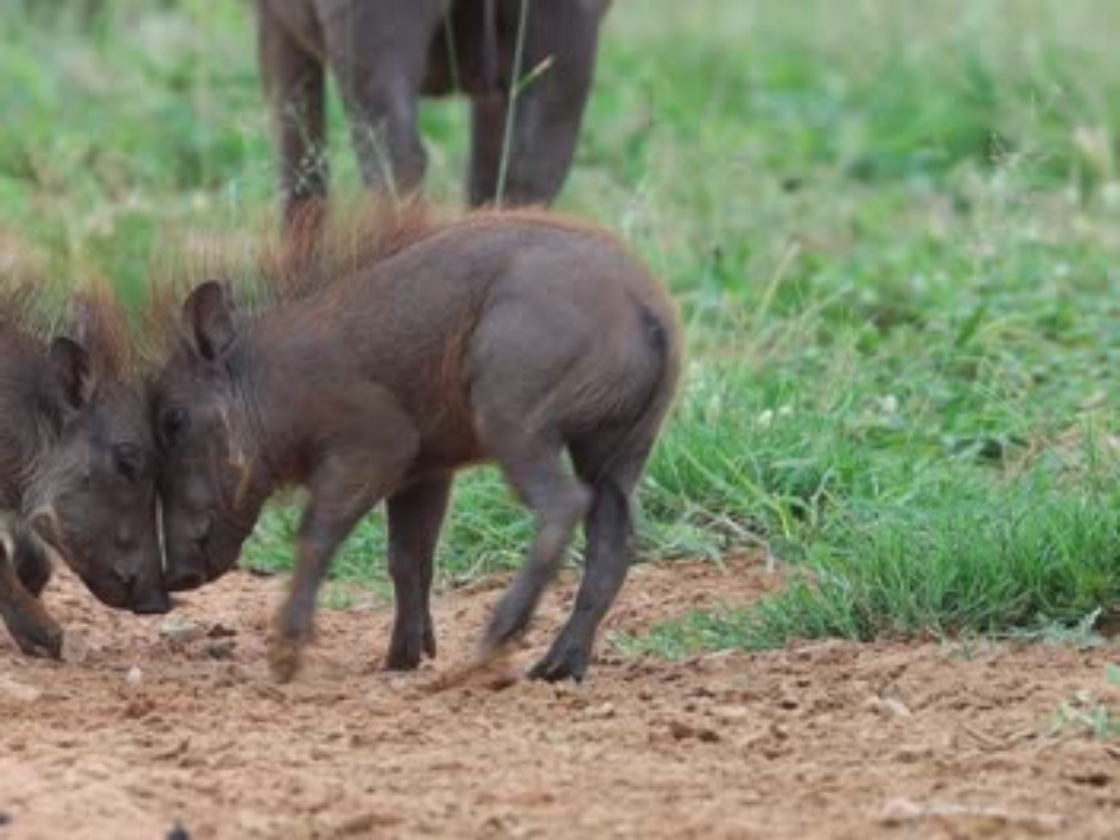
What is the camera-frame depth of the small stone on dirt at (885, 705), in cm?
1129.7
